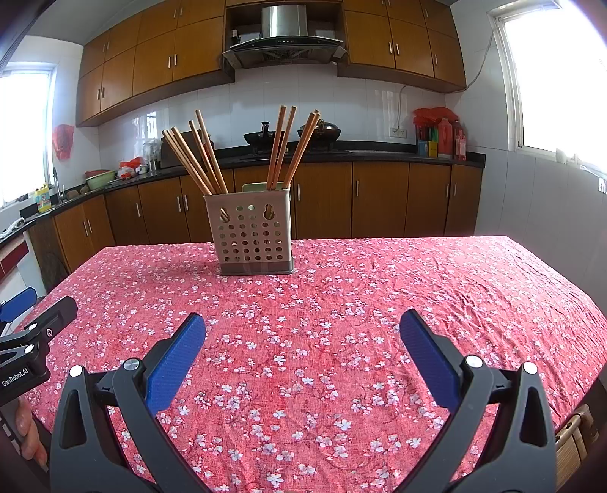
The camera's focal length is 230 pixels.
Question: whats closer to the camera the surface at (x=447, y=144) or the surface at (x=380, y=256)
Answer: The surface at (x=380, y=256)

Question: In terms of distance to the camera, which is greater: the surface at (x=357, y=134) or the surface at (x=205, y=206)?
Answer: The surface at (x=357, y=134)

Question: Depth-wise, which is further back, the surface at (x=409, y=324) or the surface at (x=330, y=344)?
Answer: The surface at (x=330, y=344)

